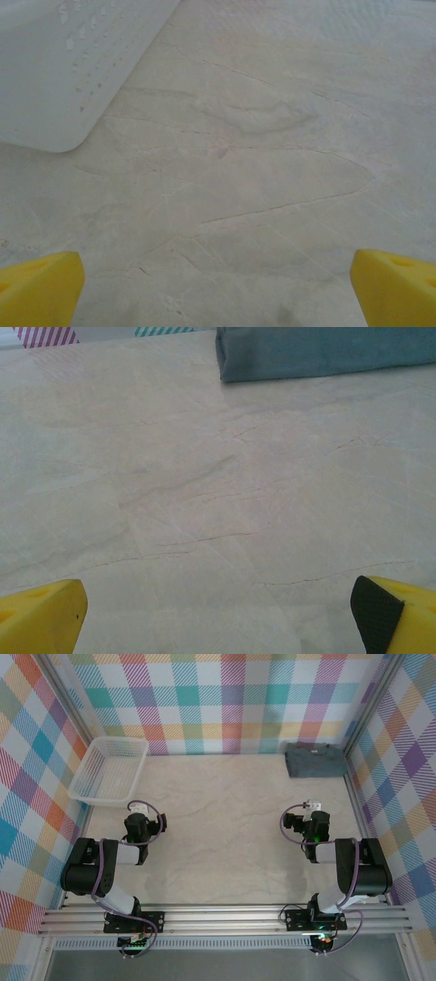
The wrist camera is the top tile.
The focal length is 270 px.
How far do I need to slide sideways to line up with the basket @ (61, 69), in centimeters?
6.8 cm to the left, approximately.

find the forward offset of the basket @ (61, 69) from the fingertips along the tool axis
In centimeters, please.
Estimated 5.6 cm.

